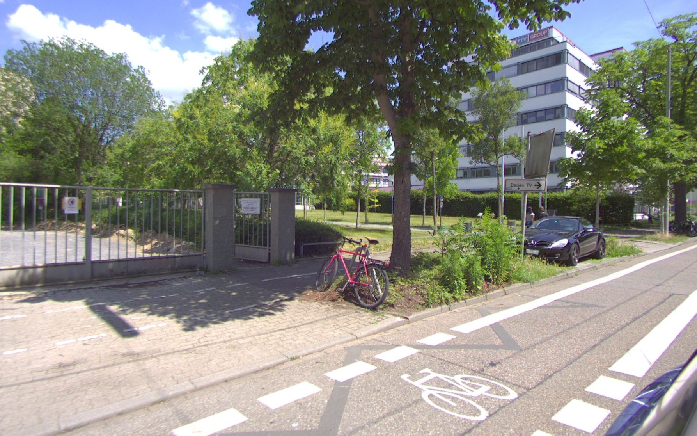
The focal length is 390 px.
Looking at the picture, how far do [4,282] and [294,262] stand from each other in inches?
226

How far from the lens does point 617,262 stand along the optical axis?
39.5 feet

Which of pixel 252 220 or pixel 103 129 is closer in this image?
pixel 252 220

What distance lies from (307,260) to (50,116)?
27582 mm

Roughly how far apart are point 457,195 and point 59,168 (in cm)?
4347

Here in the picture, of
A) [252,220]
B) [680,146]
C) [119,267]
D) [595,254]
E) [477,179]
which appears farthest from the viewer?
[477,179]

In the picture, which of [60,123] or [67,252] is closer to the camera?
[67,252]

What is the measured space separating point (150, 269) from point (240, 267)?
6.63ft

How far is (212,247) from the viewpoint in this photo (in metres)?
8.58

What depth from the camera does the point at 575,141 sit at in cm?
1461

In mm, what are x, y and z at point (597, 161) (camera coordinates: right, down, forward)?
(8972, -1974, 14286)

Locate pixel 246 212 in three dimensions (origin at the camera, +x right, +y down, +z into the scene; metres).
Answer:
(-2.77, -0.15, 10.38)

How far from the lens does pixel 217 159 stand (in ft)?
43.1

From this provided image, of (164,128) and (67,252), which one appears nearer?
(67,252)

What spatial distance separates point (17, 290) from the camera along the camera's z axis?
651cm

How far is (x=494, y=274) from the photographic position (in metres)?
7.83

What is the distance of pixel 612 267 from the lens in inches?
428

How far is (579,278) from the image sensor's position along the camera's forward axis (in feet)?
30.0

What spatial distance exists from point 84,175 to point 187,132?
57.7 ft

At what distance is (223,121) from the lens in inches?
476

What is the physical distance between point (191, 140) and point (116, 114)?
80.8 ft

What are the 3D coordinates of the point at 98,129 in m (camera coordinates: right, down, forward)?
(-18.58, -6.36, 27.92)

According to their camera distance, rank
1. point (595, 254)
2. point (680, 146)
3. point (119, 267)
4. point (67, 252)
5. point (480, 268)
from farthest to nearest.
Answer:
1. point (680, 146)
2. point (67, 252)
3. point (595, 254)
4. point (119, 267)
5. point (480, 268)
